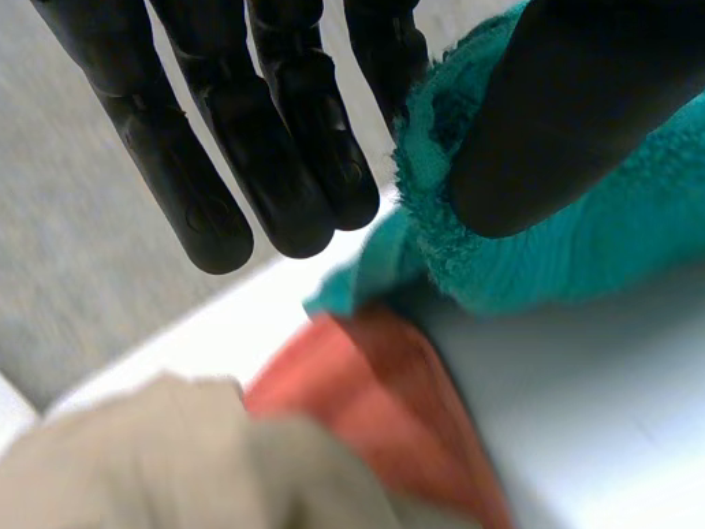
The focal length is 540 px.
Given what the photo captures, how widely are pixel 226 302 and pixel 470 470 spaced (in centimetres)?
45.8

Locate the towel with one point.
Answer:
[634, 218]

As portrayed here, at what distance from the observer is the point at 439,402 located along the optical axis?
270 millimetres

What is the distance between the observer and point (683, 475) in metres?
0.186

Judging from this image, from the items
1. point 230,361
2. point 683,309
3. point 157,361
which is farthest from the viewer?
point 157,361

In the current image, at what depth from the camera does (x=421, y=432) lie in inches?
10.09

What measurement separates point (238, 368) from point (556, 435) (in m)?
0.294

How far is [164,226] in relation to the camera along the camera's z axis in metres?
0.638

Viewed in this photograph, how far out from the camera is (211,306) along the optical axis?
65.9 cm

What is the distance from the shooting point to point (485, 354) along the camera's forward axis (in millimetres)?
292

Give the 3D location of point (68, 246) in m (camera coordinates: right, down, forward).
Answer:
(-0.323, -0.020, 0.615)

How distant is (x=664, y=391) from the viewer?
217 mm

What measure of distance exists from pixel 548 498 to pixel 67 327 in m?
0.596

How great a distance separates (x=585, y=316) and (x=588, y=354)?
0.028 m

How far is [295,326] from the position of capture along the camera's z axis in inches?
18.61

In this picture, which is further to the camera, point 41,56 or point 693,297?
point 41,56

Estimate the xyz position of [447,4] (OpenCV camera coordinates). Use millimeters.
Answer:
(120, -328, 670)
